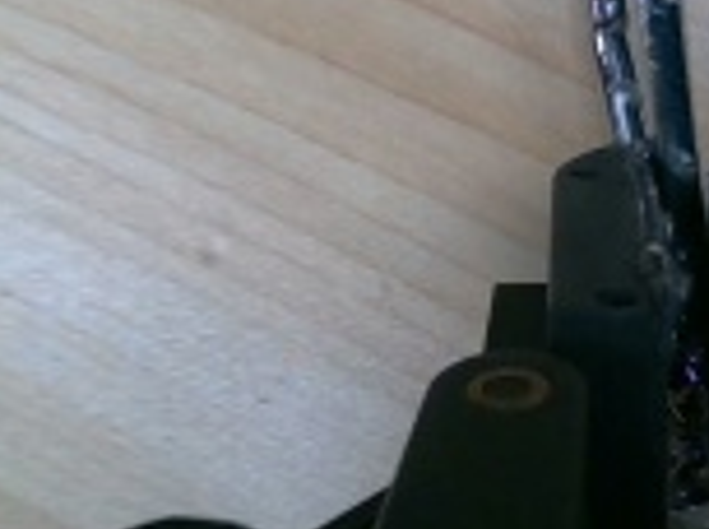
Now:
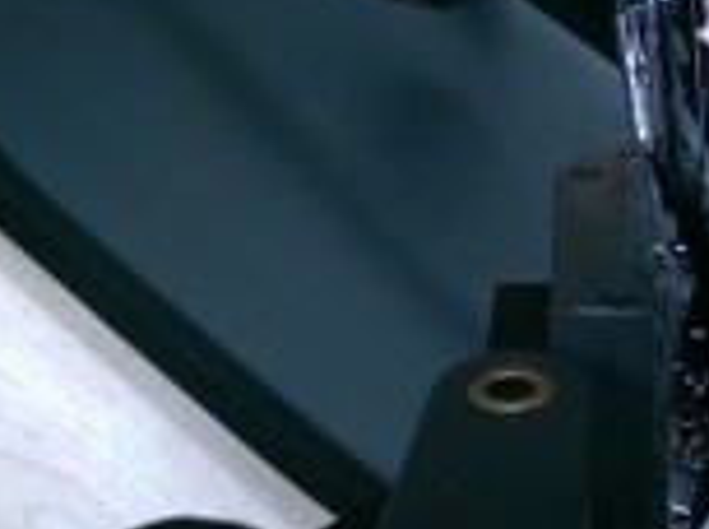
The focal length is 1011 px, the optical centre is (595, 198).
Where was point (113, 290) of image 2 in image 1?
out of view
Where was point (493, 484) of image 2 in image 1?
on the gripper
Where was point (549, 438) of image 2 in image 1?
on the gripper
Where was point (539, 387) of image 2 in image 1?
on the gripper
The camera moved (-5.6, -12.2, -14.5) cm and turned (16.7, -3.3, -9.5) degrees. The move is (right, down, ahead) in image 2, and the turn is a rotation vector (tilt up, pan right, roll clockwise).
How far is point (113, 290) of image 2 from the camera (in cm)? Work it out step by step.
In image 1: out of view, so can't triangulate
Depth by eye ≈ 28.0 cm
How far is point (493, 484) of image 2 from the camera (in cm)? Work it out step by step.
In image 1: it moves with the camera, so can't triangulate
Depth by eye ≈ 6.4 cm
